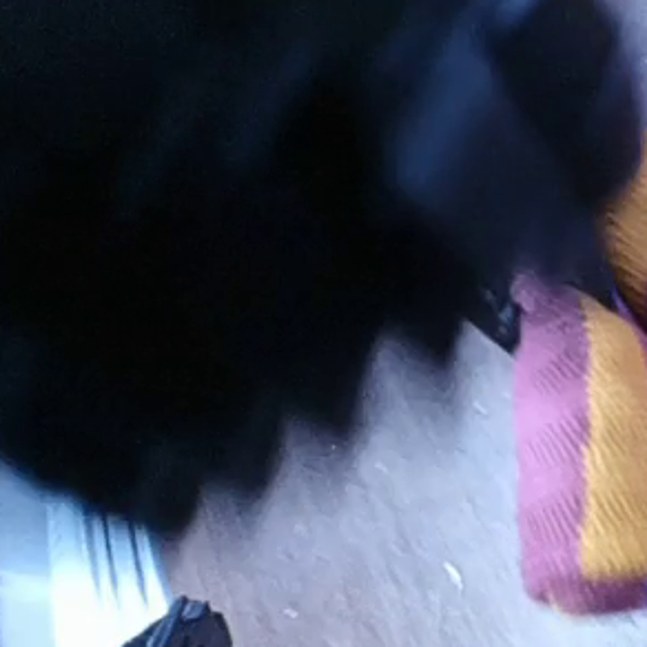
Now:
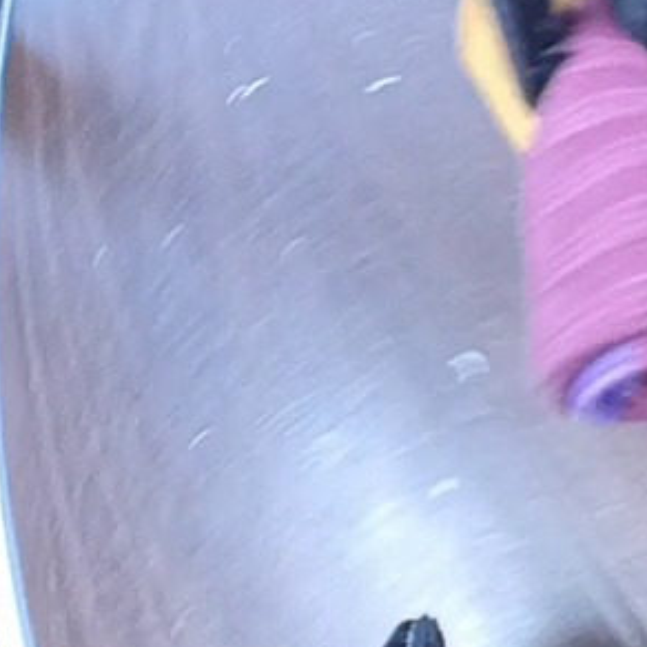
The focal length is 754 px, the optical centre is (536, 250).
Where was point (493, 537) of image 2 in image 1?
out of view
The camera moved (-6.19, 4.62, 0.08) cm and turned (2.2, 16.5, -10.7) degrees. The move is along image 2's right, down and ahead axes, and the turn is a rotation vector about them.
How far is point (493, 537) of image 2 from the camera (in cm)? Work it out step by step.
Same point in image 1: out of view, so can't triangulate
Depth by eye ≈ 11.8 cm
